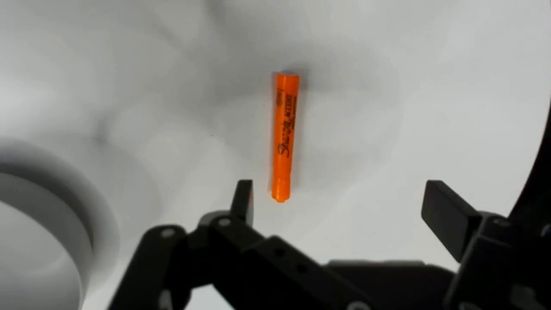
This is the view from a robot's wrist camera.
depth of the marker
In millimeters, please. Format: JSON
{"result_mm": 264}

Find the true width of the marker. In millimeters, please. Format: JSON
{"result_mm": 18}

